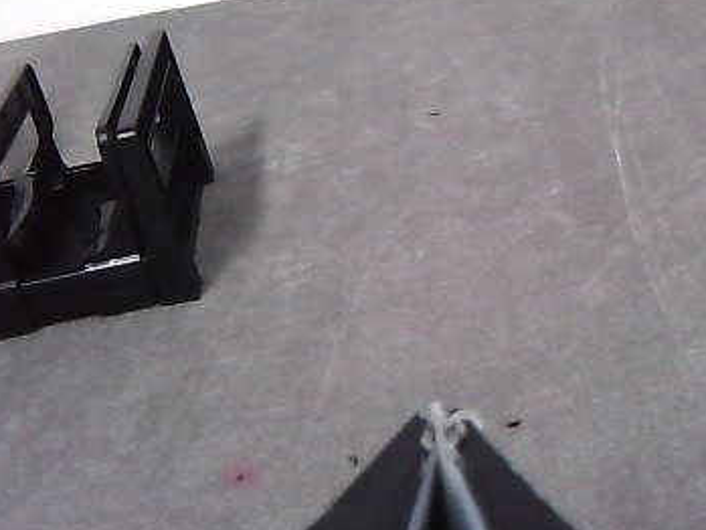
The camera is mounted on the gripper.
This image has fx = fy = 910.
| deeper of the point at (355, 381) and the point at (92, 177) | the point at (92, 177) |
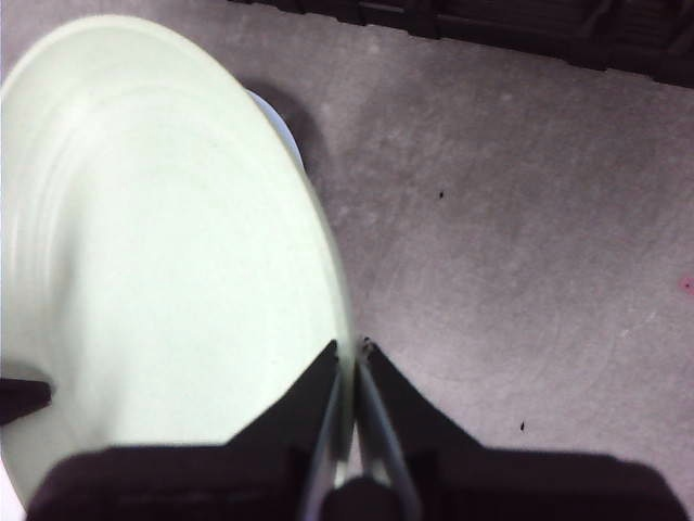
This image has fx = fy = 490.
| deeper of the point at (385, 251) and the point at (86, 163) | the point at (385, 251) |
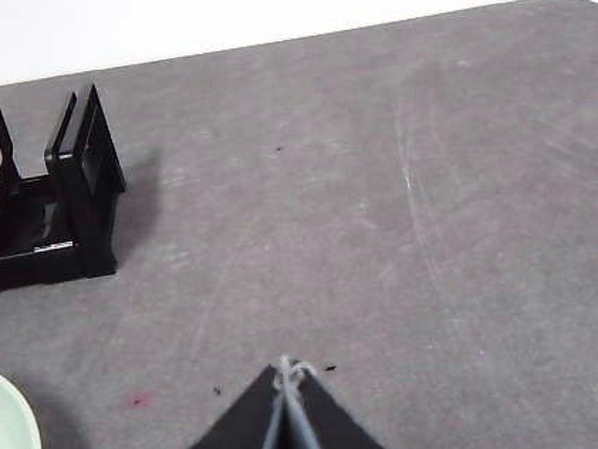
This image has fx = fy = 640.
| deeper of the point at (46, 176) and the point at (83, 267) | the point at (46, 176) |
